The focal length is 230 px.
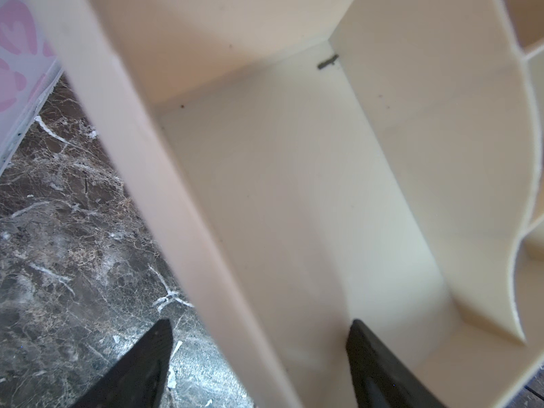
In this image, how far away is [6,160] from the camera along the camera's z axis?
251 mm

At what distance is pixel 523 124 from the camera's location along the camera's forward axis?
0.080m

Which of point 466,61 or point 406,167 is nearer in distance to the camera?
point 466,61

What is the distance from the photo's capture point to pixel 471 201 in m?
0.098

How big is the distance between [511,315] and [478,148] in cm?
6.7

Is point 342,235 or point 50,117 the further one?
point 50,117

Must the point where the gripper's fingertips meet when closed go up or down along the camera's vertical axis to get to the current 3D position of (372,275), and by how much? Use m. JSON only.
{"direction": "up", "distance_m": 0.019}

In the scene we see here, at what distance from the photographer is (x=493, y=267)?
3.95 inches

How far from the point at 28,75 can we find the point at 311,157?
0.399 meters

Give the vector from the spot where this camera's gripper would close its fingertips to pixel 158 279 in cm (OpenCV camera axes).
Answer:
(-14.2, 4.2, 19.1)

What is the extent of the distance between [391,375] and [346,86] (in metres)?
0.112

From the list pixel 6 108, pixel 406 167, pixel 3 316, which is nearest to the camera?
pixel 406 167

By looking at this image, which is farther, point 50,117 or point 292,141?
point 50,117

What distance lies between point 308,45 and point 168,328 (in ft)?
0.450

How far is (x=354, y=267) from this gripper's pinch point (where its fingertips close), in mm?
51

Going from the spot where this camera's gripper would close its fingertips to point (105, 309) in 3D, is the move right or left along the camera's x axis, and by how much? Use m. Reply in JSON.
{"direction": "left", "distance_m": 0.200}

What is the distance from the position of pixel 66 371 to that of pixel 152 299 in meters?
0.119

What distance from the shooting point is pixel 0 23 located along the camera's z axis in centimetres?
23.0

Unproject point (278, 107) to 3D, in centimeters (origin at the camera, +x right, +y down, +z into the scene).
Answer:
(0.3, -4.2, 10.6)

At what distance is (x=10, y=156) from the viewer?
0.252 m

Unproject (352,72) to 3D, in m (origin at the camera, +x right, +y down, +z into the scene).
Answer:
(0.039, -0.060, 0.114)

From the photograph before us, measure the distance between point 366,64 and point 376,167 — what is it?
45mm

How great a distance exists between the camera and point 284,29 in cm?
9.5

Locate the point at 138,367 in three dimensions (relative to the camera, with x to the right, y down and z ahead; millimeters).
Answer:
(-41, 47, 67)

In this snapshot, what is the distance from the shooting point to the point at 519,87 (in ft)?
0.256

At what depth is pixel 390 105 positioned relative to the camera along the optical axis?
10.9 centimetres

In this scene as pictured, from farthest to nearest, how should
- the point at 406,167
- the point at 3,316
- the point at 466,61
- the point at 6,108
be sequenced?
the point at 6,108, the point at 3,316, the point at 406,167, the point at 466,61
